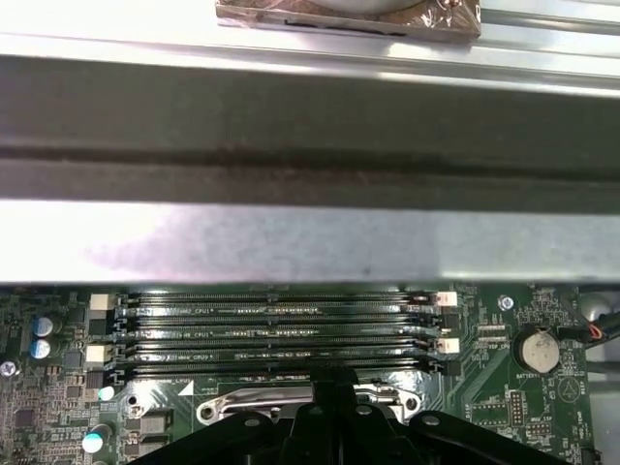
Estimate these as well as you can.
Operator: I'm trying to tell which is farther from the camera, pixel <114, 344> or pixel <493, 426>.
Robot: pixel <493, 426>
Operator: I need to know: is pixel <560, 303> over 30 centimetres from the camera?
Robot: no
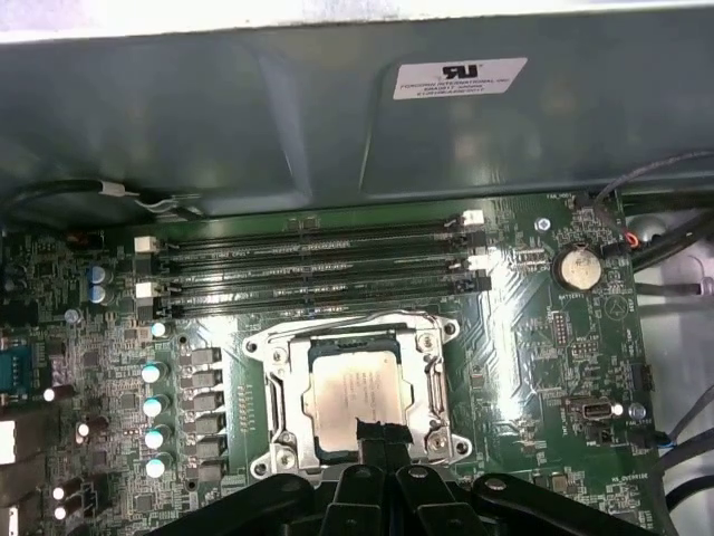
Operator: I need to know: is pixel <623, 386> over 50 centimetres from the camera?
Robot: no
